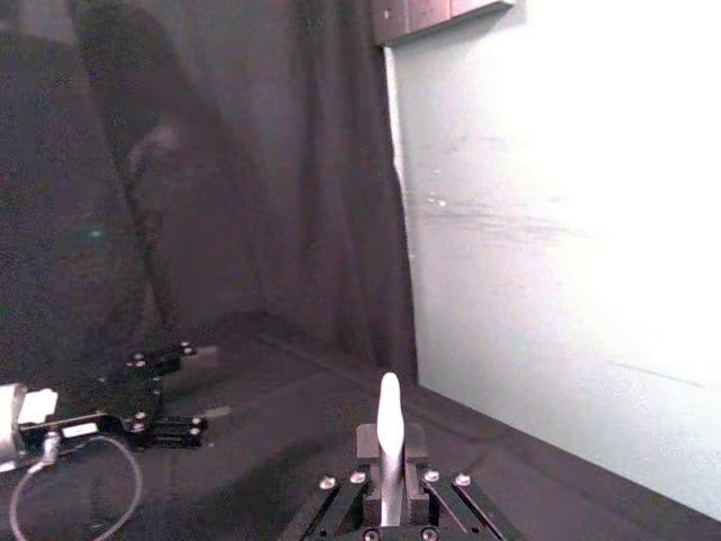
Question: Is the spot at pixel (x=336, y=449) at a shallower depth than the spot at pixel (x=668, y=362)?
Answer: yes

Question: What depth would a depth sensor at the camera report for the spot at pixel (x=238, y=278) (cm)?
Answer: The depth is 87.4 cm.

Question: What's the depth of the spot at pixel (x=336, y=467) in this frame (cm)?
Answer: That's 43.1 cm.

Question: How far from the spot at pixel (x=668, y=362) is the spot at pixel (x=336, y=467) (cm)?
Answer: roughly 49.3 cm

